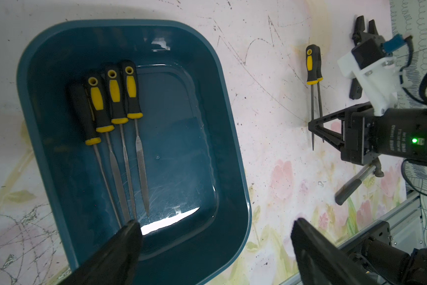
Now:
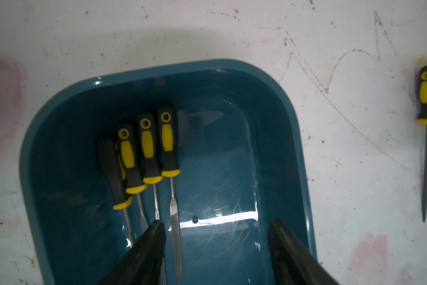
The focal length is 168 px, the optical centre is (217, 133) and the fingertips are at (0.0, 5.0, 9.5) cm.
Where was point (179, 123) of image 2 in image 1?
[138, 79]
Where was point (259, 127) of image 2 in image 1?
[200, 81]
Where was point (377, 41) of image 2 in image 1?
[271, 35]
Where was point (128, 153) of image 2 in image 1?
[97, 97]
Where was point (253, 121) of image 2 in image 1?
[196, 79]
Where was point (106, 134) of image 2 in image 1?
[77, 82]
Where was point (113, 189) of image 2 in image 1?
[85, 129]
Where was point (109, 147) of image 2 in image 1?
[80, 92]
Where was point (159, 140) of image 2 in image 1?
[124, 88]
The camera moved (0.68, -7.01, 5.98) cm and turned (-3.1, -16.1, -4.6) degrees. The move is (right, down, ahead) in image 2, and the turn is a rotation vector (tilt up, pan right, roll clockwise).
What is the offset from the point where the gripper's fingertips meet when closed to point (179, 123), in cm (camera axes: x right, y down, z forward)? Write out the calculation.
In image 1: (138, 79)
Lens distortion: small
Corrected for the turn = (138, 79) rotated by (3.1, 16.1, 4.6) degrees = (194, 70)
Parallax in y = 70 − 123 = -53 px
Pixels from centre = 70 − 133 = -63 px
Depth = (focal length × move down − pixels from centre × move ahead) ÷ parallax = (168 × (-7.01) − (-63) × 5.98) ÷ (-53) = (-1177.68 − (-376.74)) ÷ (-53) = -800.94 ÷ (-53) = 15.1 cm
Right of the camera = (x − centre x) × depth ÷ focal length = (179 − 217) × 15.1 ÷ 168 = -3.4 cm
Down from the camera = (y − centre y) × depth ÷ focal length = (123 − 133) × 15.1 ÷ 168 = -0.9 cm
From the fingertips = (right, down, depth) − fingertips = (-3.4, -0.9, 15.1) − (0.0, 5.0, 9.5) = (-3.4, -5.9, 5.6) cm
Between the fingers? no
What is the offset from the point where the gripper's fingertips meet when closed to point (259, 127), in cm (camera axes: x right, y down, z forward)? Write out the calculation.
In image 1: (200, 81)
Lens distortion: small, but non-square pixels can throw off triangulation
Estimated depth ≈ 15.4 cm
Right of the camera = (x − centre x) × depth ÷ focal length = (259 − 217) × 15.4 ÷ 168 = 3.9 cm
Down from the camera = (y − centre y) × depth ÷ focal length = (127 − 133) × 15.4 ÷ 168 = -0.6 cm
From the fingertips = (right, down, depth) − fingertips = (3.9, -0.6, 15.4) − (0.0, 5.0, 9.5) = (3.9, -5.6, 5.9) cm
Between the fingers? no
